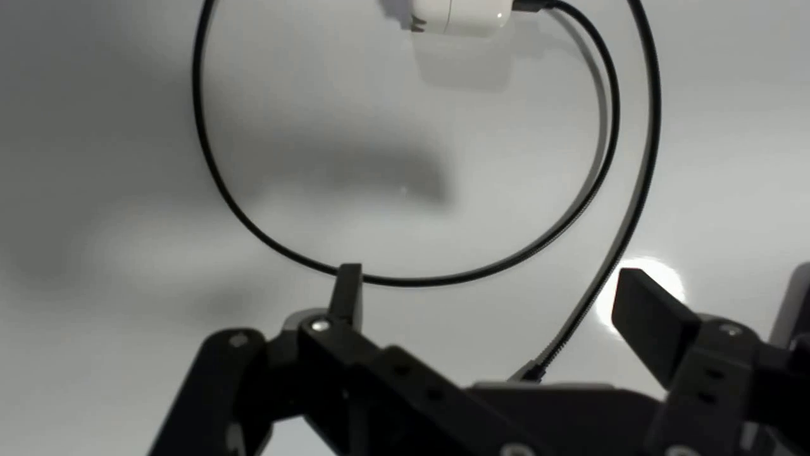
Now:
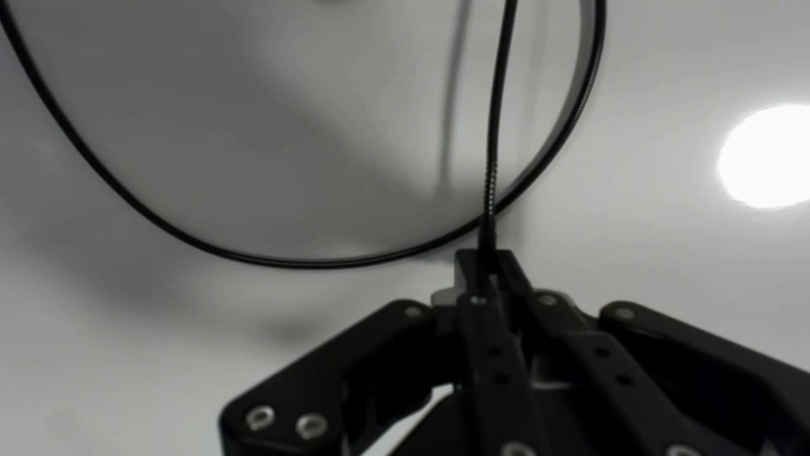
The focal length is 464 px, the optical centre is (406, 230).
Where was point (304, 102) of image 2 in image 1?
[393, 150]
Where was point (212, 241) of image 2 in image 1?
[277, 241]
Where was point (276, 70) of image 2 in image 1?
[380, 122]
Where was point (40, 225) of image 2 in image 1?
[115, 193]
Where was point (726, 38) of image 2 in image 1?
[679, 180]
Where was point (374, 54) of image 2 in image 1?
[456, 130]
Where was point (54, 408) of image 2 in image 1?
[37, 377]
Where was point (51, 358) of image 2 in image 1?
[61, 323]
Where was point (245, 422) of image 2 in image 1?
on the gripper
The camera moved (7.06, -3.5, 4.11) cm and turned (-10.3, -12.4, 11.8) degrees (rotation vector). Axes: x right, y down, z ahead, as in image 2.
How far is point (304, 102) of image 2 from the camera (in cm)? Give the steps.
In image 1: (393, 150)
Lens distortion: small
Corrected for the turn = (393, 150) rotated by (10.3, 12.4, -11.8) degrees = (470, 53)
Disparity in x = 470 - 304 = 166 px
Pixels from centre = 470 - 406 = 64 px
Depth = (focal length · move right - pixels from centre · move ahead) / disparity = (464 · 7.06 - 64 · 4.11) / 166 = (3275.84 - 263.04) / 166 = 3012.8 / 166 = 18.1 cm
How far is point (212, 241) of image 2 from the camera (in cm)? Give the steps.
In image 1: (277, 241)
Lens distortion: small
Corrected for the turn = (277, 241) rotated by (10.3, 12.4, -11.8) degrees = (376, 174)
Disparity in x = 376 - 212 = 164 px
Pixels from centre = 376 - 406 = -30 px
Depth = (focal length · move right - pixels from centre · move ahead) / disparity = (464 · 7.06 - (-30) · 4.11) / 164 = (3275.84 - (-123.3)) / 164 = 3399.14 / 164 = 20.7 cm
